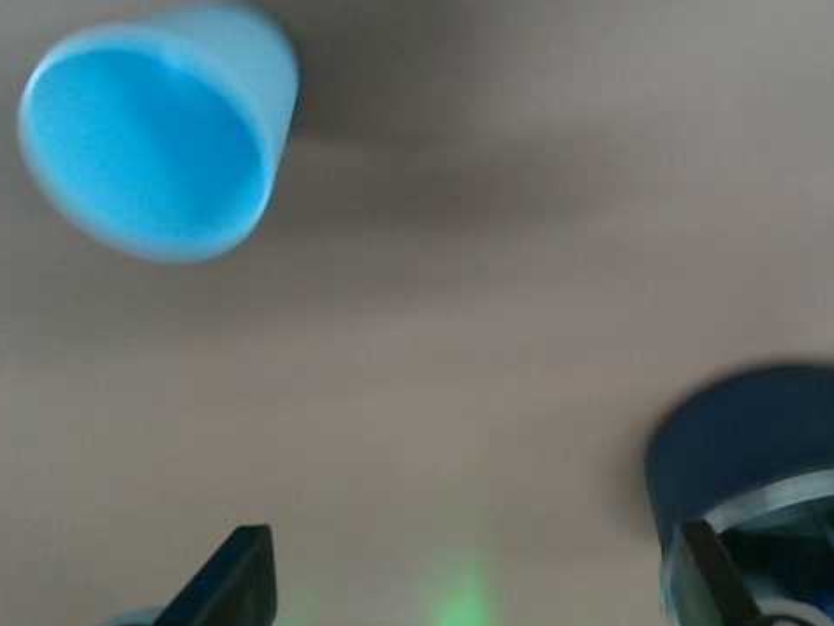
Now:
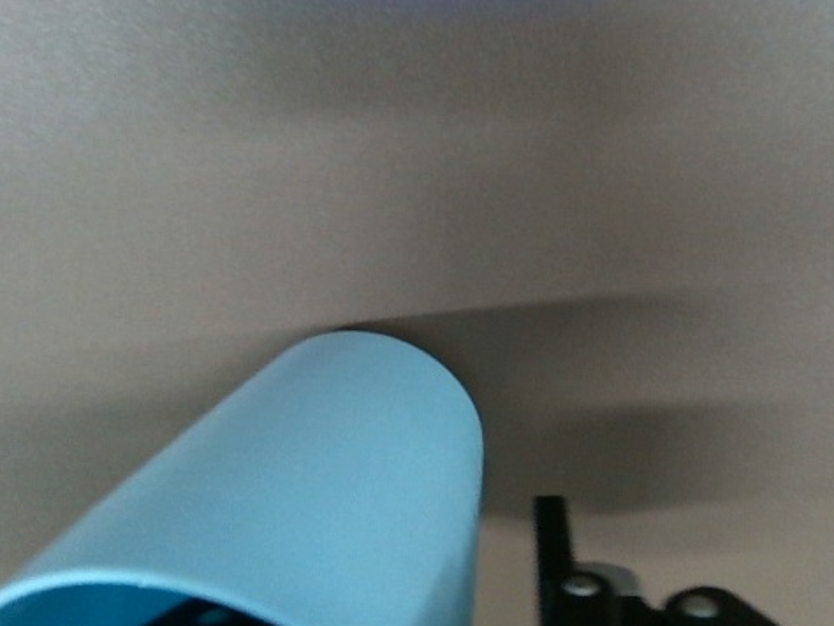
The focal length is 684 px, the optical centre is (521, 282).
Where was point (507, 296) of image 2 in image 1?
out of view
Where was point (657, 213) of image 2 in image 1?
out of view
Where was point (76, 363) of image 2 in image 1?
[46, 45]
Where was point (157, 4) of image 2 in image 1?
out of view
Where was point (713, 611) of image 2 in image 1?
on the gripper
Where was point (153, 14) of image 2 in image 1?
out of view
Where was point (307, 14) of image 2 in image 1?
out of view
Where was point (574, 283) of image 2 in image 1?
out of view
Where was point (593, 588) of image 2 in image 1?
on the gripper
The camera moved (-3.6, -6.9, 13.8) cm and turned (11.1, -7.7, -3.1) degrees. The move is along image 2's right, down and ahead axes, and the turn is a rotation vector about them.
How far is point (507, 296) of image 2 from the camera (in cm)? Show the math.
Match in image 1: out of view, so can't triangulate
Estimated depth: about 15.2 cm
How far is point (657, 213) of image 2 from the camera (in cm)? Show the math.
Match in image 1: out of view, so can't triangulate
Estimated depth: about 14.0 cm
